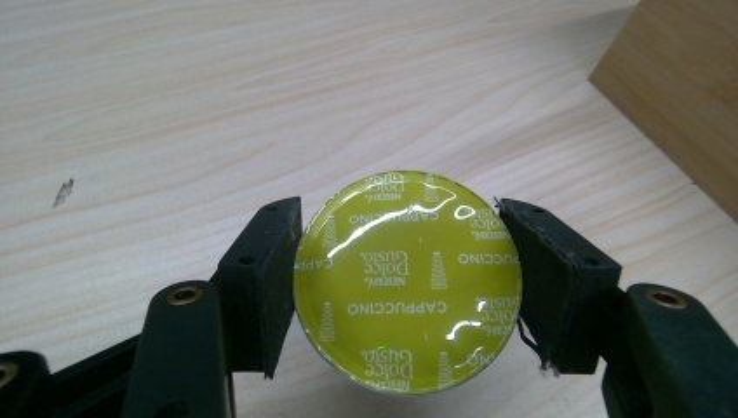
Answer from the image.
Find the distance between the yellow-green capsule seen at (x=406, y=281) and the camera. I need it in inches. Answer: 3.0 inches
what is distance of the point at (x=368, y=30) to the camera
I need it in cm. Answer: 25.4 centimeters
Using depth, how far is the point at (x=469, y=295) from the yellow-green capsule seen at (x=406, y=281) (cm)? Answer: 1.3 centimeters
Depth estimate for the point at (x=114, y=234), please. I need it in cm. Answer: 16.8 centimeters
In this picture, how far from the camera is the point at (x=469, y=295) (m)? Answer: 0.076 meters
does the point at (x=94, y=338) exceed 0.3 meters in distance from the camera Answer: nope
